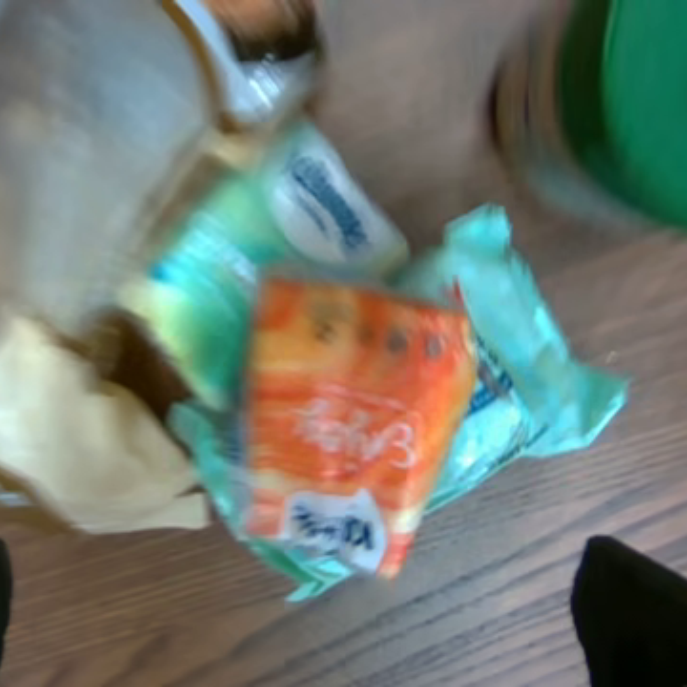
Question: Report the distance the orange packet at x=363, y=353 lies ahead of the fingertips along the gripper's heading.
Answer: Still 5.7 centimetres.

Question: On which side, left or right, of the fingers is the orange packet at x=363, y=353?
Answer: Going by the photo, right.

